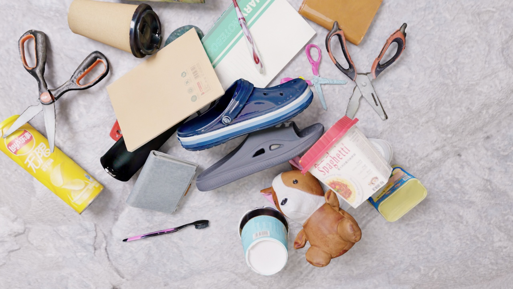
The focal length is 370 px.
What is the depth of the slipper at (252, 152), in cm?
69.4
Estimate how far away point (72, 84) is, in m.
0.655
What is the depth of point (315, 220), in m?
0.617
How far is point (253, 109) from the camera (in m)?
0.611
